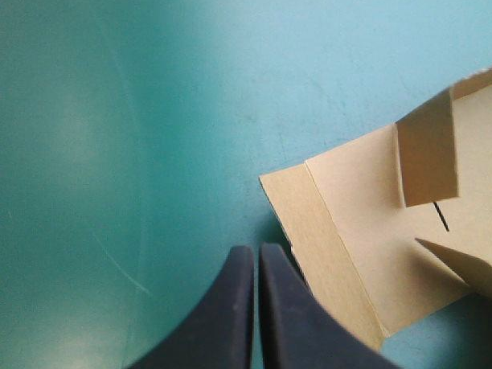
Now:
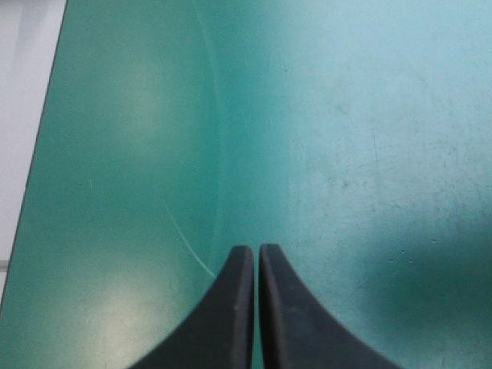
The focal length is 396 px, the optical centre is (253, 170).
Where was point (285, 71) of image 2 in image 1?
[196, 88]
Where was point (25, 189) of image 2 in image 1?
out of view
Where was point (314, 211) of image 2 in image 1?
[234, 214]
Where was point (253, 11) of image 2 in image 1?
[161, 36]
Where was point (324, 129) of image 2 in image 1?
[236, 138]
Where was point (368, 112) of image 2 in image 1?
[274, 119]
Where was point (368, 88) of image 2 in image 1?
[272, 98]
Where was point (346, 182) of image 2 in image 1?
[260, 184]
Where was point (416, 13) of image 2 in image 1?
[308, 28]
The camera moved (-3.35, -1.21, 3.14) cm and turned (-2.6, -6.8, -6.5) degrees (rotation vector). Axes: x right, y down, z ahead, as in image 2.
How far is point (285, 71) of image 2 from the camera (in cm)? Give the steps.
In image 1: (196, 88)
Lens distortion: small
Without the rotation = (196, 88) rotated by (2.6, 6.8, 6.5) degrees = (254, 67)
Parallax in x = 254 − 285 = -31 px
Pixels from centre = 254 − 253 = 1 px
Depth = (focal length × move right − pixels from centre × move ahead) ÷ parallax = (396 × (-3.35) − 1 × 3.14) ÷ (-31) = (-1326.6 − 3.14) ÷ (-31) = -1329.74 ÷ (-31) = 42.9 cm
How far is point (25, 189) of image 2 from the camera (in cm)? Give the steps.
In image 1: out of view, so can't triangulate
Depth ≈ 41.1 cm
